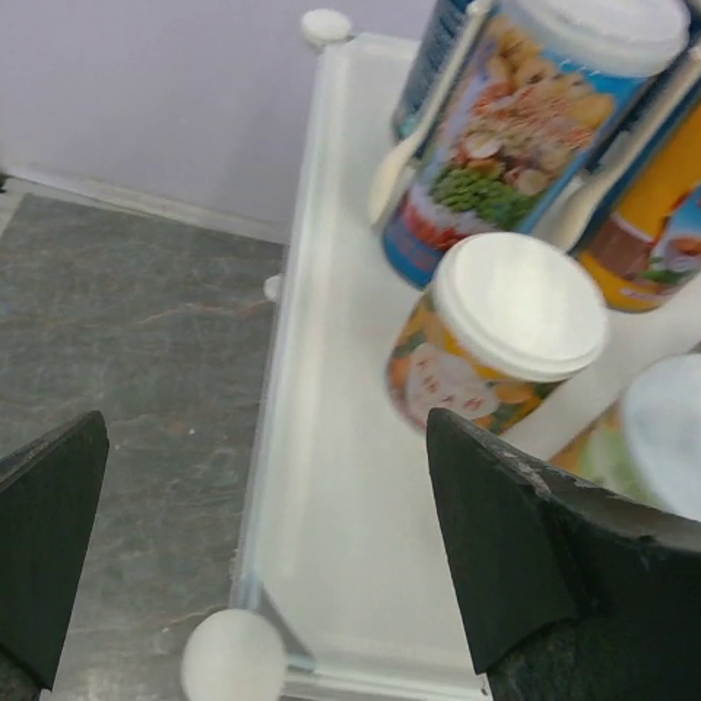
the round knob at x=232, y=656 lateral offset = Left: 12 millimeters.
the round knob at x=232, y=656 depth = 189 millimeters.
